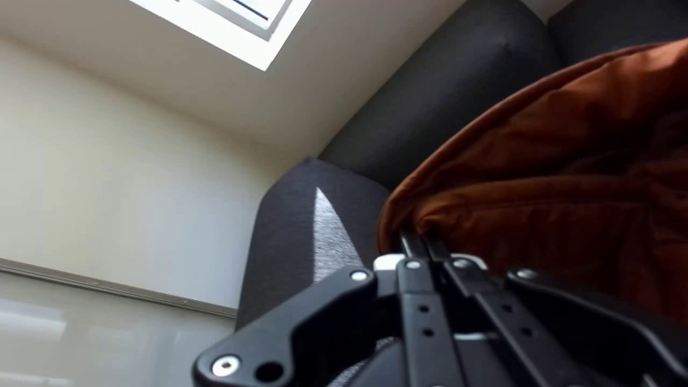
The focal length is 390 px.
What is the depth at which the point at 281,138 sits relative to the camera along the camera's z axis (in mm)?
1274

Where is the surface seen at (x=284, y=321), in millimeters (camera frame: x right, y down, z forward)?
(-16, 32, 100)

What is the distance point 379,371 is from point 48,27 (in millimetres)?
1269

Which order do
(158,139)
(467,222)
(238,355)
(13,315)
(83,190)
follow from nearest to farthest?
(238,355) < (467,222) < (13,315) < (83,190) < (158,139)

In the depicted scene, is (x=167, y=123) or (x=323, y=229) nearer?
(x=323, y=229)

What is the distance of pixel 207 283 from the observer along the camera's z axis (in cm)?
94.6

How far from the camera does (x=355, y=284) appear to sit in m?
0.12

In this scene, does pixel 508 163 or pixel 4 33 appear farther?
pixel 4 33

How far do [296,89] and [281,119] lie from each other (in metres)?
0.12

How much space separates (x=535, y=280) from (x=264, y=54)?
43.54 inches

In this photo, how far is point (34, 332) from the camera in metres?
0.71

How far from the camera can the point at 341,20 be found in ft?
3.20

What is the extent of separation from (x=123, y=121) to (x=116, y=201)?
0.25 m

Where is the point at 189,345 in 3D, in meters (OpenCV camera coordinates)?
(-0.338, 0.322, 0.849)

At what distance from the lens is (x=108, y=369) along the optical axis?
0.74 metres

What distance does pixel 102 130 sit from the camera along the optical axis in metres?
1.01

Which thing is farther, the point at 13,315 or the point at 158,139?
the point at 158,139

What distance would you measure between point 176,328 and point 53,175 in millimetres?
444

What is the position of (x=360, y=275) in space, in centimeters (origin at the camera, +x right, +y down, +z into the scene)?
(0.4, 2.5, 12.3)

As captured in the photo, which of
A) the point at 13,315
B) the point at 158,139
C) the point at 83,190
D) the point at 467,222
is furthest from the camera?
the point at 158,139

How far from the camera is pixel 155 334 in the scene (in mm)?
821

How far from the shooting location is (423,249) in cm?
14.7

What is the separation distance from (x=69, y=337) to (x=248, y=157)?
0.66 meters
